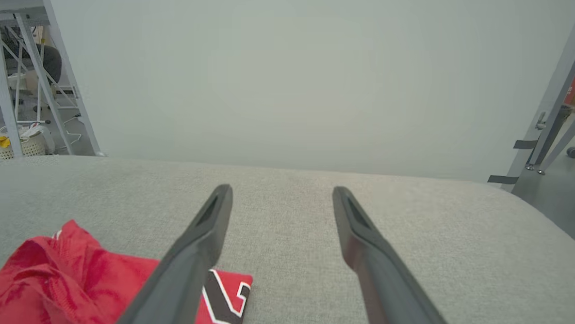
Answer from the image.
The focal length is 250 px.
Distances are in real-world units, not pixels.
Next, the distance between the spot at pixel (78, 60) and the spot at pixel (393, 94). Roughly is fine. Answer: 70 cm.
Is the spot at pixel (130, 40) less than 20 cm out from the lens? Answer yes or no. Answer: No.
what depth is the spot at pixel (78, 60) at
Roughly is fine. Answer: 55 cm.
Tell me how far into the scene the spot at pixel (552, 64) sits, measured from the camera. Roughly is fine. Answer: 50 cm.
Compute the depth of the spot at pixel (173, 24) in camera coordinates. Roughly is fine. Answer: 51 cm.
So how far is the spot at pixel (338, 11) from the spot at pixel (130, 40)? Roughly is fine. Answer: 43 cm.
